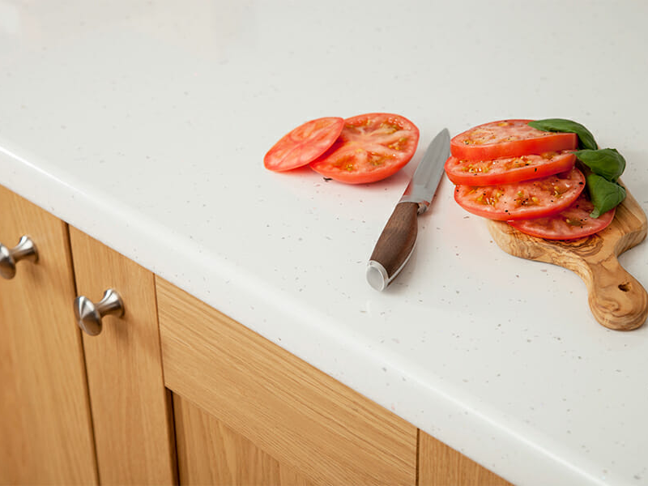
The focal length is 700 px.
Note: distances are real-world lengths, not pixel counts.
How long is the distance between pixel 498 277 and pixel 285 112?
0.30 meters

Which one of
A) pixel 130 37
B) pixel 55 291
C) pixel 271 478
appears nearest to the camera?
pixel 271 478

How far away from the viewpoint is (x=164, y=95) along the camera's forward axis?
2.38ft

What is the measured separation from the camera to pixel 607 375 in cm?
42

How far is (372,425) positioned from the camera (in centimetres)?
49

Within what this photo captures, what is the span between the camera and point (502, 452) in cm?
41

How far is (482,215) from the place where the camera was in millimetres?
508

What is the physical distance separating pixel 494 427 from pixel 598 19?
2.21 feet

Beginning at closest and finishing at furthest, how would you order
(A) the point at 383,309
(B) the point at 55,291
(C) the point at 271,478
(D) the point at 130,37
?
(A) the point at 383,309 → (C) the point at 271,478 → (B) the point at 55,291 → (D) the point at 130,37

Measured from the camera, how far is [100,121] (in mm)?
679

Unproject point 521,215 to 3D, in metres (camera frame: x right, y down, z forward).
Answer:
(0.14, -0.02, 0.49)

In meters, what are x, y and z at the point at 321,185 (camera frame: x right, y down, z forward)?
(0.00, -0.05, 0.59)

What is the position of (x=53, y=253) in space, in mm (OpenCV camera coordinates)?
(-262, 10, 686)

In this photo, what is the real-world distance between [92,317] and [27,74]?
1.00ft

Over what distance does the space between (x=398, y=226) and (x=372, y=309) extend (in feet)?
0.23

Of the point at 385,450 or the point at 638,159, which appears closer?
the point at 385,450

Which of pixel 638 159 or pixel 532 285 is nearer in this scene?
pixel 532 285

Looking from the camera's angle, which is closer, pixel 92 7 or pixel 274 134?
pixel 274 134

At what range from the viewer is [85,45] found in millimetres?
826

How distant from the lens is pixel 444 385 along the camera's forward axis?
422mm

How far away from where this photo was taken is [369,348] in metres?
0.45

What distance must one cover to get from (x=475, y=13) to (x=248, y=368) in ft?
1.97

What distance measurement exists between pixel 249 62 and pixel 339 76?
0.11 meters
